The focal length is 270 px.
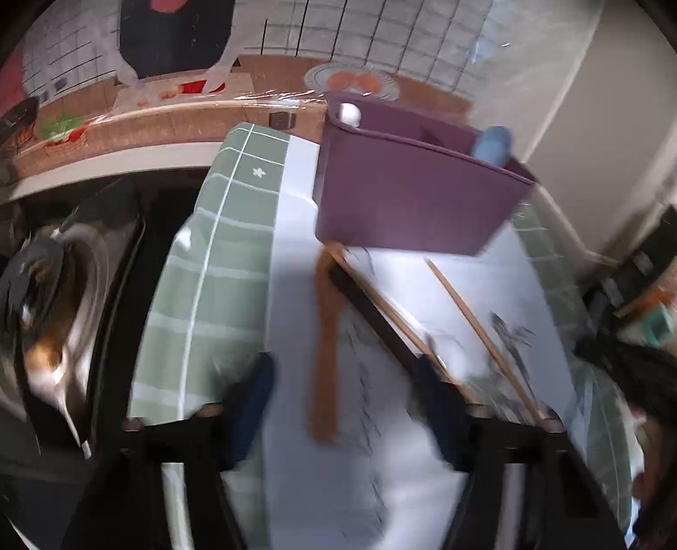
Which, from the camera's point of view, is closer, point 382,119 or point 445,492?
point 445,492

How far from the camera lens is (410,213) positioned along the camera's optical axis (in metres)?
0.201

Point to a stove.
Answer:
[47, 305]

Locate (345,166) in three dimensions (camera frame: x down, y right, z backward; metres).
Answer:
(-0.070, 0.004, -0.164)

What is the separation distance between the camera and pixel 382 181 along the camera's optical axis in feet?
0.575

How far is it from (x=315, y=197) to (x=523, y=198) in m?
0.188

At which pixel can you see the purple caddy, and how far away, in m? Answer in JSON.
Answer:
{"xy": [413, 195], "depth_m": 0.187}

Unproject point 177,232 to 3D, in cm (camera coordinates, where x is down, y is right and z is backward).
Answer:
(-3.7, -13.6, -19.8)

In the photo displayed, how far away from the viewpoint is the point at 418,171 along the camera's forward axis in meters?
0.169

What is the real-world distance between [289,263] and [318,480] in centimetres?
15.4

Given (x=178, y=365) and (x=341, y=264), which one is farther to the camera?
(x=341, y=264)

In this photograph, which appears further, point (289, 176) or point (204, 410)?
point (289, 176)

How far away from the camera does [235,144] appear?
0.851 feet

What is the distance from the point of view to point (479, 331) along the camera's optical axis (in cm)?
20.7

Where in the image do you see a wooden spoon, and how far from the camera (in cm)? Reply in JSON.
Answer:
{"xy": [327, 331], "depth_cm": 18.1}

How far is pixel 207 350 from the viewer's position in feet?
0.488

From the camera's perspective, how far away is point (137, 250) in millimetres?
178

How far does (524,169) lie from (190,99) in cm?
38.7

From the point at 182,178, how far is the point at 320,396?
0.248m

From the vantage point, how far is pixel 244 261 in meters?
0.196
